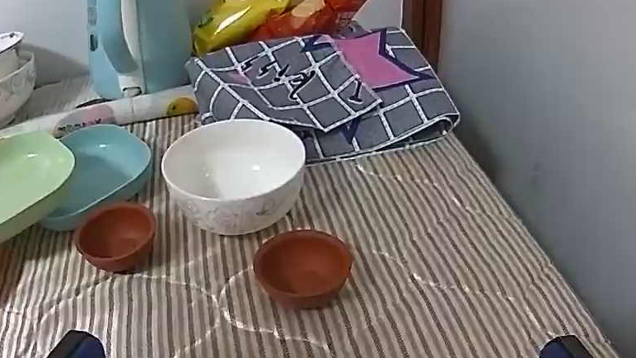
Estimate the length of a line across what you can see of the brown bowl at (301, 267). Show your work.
Actual size ≈ 7.0 cm
Edge pixels: (256, 252), (344, 282)
Apparent size = √((344 - 256)² + (282 - 252)²) = 93 px
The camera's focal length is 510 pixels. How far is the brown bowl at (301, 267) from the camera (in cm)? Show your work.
Depth = focal length · actual size / apparent size = 510 · 7.0 / 93 = 38.4 cm
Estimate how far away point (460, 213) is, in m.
0.458
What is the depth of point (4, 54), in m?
0.540
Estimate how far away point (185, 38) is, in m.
0.623
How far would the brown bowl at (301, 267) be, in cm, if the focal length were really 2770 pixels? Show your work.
Depth = focal length · actual size / apparent size = 2770 · 7.0 / 93 = 208.5 cm
